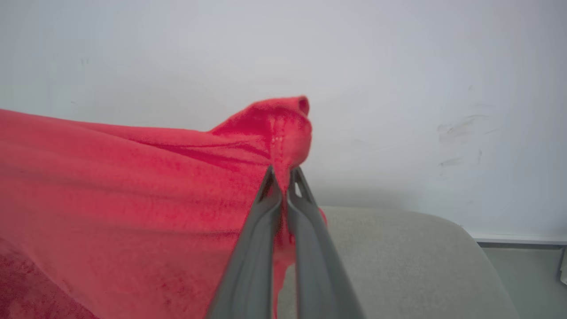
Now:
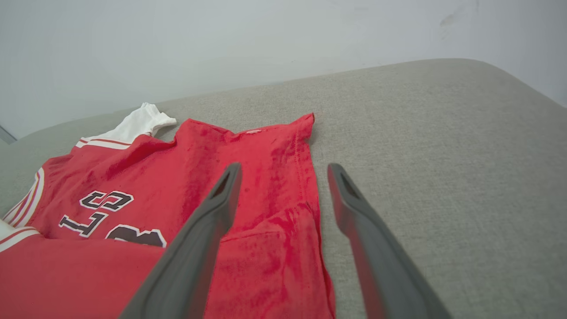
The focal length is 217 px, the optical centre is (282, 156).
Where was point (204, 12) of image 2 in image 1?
[188, 118]
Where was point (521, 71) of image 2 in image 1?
[501, 202]
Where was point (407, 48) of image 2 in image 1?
[392, 173]
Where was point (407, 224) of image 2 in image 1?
out of view
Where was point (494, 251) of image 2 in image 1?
out of view
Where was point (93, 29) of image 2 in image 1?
[67, 110]
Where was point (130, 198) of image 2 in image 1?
out of view
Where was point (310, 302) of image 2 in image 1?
out of view
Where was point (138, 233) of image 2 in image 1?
out of view
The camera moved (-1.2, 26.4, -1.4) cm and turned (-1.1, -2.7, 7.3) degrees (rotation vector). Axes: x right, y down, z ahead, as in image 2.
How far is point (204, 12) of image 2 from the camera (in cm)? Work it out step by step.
Match in image 1: (188, 118)
Lens distortion: small
Corrected for the turn = (188, 118) rotated by (1.1, 2.7, -7.3) degrees = (195, 126)
Disparity in y = 126 − 12 = 114 px
Pixels from centre = 126 − 156 = -30 px
Depth = (focal length × move down − pixels from centre × move ahead) ÷ disparity = (217 × 26.4 − (-30) × (-1.4)) ÷ 114 = (5728.8 − 42) ÷ 114 = 5686.8 ÷ 114 = 49.9 cm
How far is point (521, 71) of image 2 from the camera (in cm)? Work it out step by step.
Match in image 1: (501, 202)
Lens distortion: too large to triangulate
Estimated depth ≈ 54.5 cm
